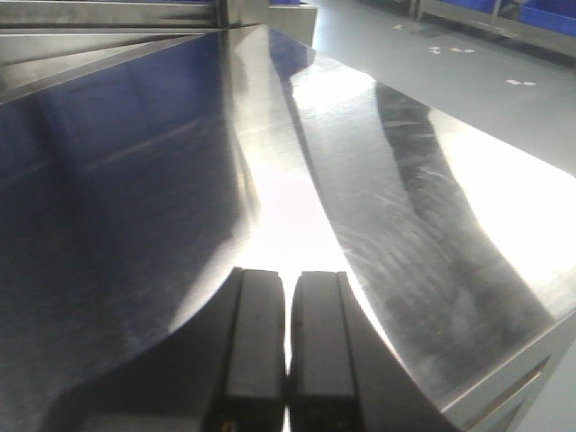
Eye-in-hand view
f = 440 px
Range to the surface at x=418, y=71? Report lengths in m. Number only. 2.062
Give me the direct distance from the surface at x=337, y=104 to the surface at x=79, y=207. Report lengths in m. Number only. 0.280
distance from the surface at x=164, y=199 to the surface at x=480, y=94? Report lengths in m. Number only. 1.833
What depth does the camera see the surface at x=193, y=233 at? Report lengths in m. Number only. 0.326
